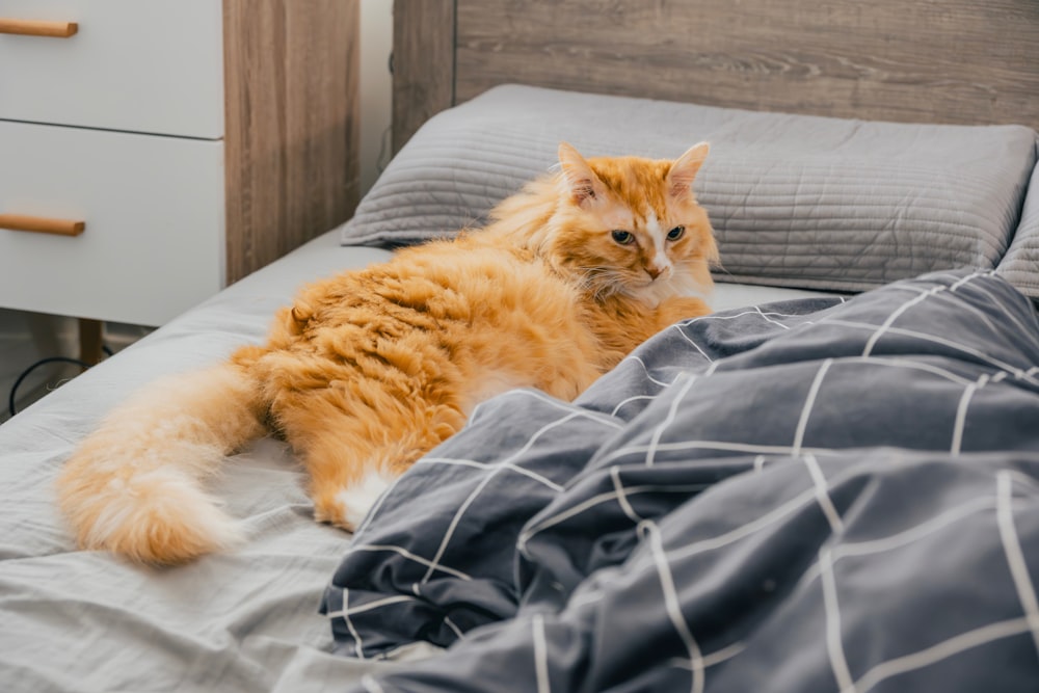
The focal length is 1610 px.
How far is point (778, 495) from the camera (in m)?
0.966
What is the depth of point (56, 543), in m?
1.194
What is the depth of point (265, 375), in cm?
134.9
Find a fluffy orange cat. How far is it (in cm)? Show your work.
Pixel: (406, 356)
Edge pixels: (69, 517), (702, 211)
Apparent size = √((702 - 69)² + (517 - 211)²) = 703 px
Real size ≈ 60.0 cm
Depth = focal length × real size / apparent size = 1610 × 60.0 / 703 = 137.4 cm
